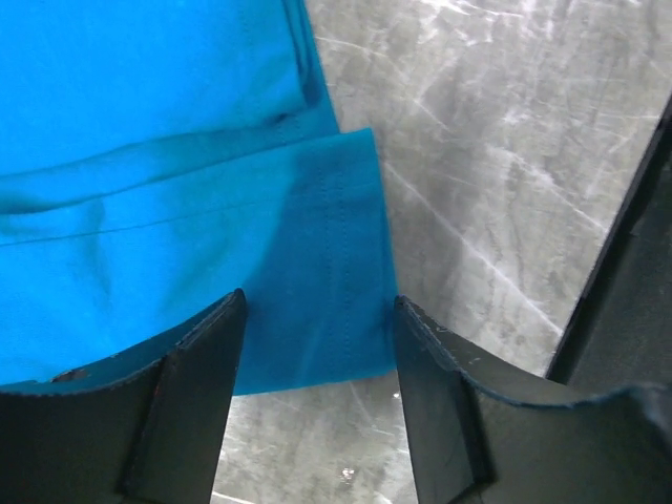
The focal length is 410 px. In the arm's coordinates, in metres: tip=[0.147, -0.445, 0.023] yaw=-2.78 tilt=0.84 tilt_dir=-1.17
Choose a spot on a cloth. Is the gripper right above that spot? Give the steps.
Cloth: pixel (181, 170)
Where the gripper would land: (318, 302)
Offset right in the picture: about -0.052 m
Offset up in the picture: about 0.049 m
Picture right, in the arm's axes = (cos(yaw), sin(yaw)) = (cos(-2.78), sin(-2.78)) = (-0.935, -0.354)
Picture up, in the arm's axes = (-sin(yaw), cos(yaw)) = (0.354, -0.935)
Move = offset right * picture right + offset up * picture up = -0.052 * (-0.935, -0.354) + 0.049 * (0.354, -0.935) = (0.066, -0.027) m
Goal = tip + move = (0.147, -0.445) + (0.066, -0.027) = (0.213, -0.472) m
Length of the move = sqrt(0.066^2 + (-0.027)^2) = 0.071 m
Lined up (within 0.02 m)? 0.071 >= 0.02, so no
